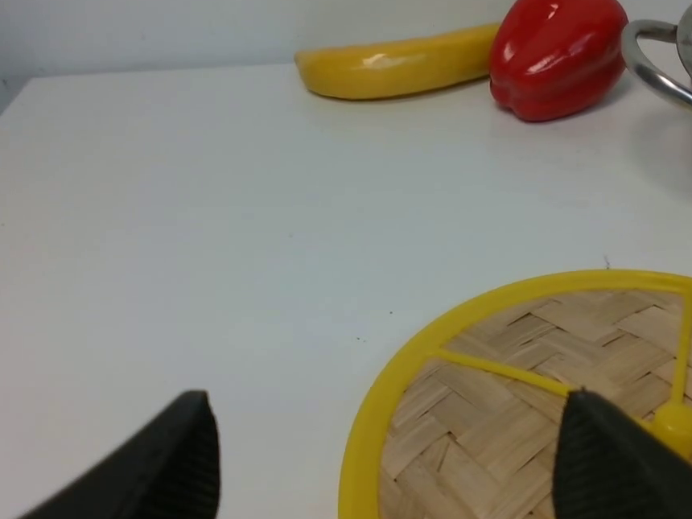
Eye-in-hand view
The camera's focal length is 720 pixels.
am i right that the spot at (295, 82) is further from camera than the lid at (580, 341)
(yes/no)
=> yes
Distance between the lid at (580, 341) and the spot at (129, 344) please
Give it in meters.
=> roughly 0.188 m
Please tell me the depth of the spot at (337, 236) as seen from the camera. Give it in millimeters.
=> roughly 366 mm
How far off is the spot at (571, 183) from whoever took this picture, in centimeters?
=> roughly 37.9 cm
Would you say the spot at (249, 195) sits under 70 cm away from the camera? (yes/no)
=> yes
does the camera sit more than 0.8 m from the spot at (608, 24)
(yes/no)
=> no
